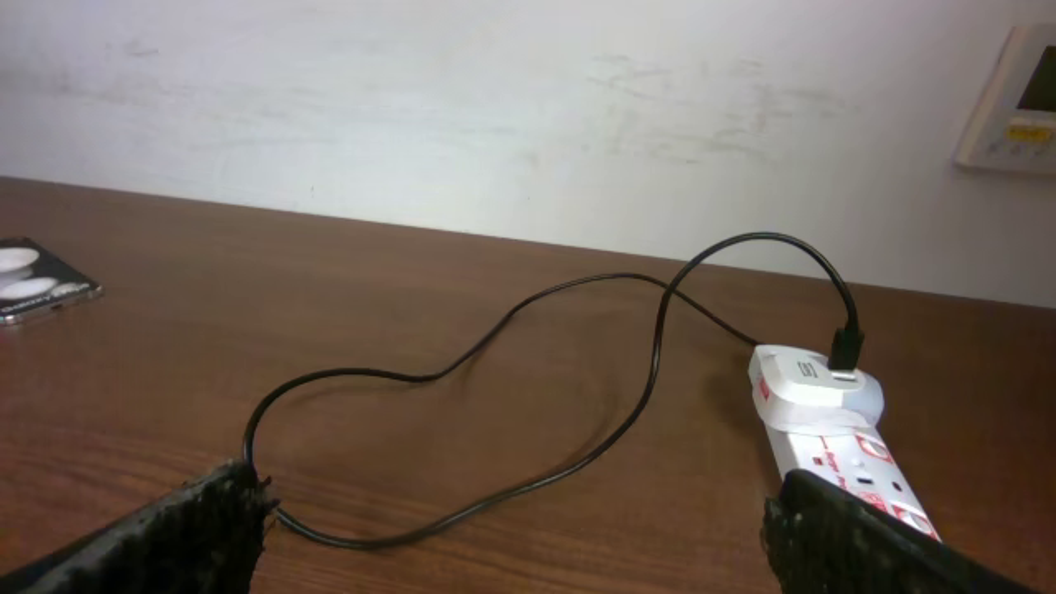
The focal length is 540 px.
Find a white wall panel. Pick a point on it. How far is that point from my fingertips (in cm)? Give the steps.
Where the fingertips would meet: at (522, 492), depth ≈ 9.5 cm
White wall panel: at (1015, 99), depth ≈ 50.0 cm
Ahead = object depth - fingertip depth = 50.0 - 9.5 = 40.5 cm
Right of the fingertips ≈ 46.3 cm
Down from the fingertips ≈ -21.9 cm
Distance = √(ahead² + right² + down²) = √(40.5² + 46.3² + (-21.9)²) = 65.3 cm
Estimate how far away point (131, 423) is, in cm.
34.2
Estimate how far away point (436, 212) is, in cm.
65.2
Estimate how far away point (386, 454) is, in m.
0.334
